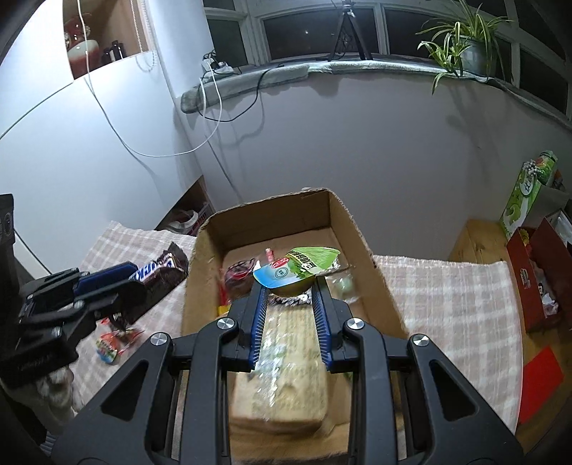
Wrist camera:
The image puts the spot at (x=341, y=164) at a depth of 589 mm.
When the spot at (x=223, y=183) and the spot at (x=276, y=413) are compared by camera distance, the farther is the spot at (x=223, y=183).
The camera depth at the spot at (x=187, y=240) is 339 mm.
